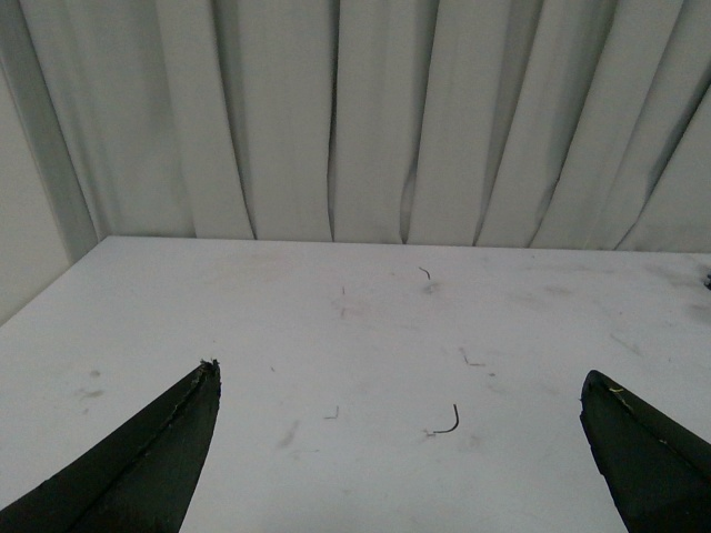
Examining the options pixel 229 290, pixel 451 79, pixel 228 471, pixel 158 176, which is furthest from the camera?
pixel 158 176

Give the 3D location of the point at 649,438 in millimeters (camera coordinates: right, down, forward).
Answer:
(53, 30, 79)

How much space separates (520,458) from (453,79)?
16.76 inches

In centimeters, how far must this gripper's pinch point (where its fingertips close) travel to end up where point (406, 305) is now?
47.5

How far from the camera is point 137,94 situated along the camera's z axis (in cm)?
57.4

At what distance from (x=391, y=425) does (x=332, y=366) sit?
0.10 meters

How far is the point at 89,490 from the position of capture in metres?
0.06

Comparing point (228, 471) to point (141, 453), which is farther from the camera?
point (228, 471)

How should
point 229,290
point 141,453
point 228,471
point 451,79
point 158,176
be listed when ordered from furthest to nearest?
point 158,176 → point 229,290 → point 451,79 → point 228,471 → point 141,453

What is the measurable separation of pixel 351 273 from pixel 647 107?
0.44 meters

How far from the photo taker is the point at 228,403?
0.43 metres

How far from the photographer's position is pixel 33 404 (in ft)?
1.38

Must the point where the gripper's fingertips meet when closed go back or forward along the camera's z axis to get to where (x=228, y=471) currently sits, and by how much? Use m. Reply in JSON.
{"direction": "forward", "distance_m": 0.263}

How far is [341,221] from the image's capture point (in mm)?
682

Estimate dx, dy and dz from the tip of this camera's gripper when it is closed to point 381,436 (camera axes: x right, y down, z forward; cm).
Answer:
(1.4, 12.7, 29.7)

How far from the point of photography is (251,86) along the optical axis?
0.56 m

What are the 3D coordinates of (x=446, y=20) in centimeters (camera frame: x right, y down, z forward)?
(10.3, -28.8, 50.2)

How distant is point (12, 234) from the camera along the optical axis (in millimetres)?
533

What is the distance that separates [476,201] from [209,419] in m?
0.60

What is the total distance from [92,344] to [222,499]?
0.867 feet

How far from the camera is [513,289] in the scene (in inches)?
24.07

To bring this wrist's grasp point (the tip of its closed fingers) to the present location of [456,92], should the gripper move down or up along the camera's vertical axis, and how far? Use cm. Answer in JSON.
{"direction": "up", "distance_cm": 24.4}

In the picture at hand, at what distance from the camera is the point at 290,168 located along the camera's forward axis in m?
0.62

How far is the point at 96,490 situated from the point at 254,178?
0.61 metres

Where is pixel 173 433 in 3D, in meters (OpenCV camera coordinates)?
(-0.033, 0.029, 0.079)

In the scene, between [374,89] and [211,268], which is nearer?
[374,89]
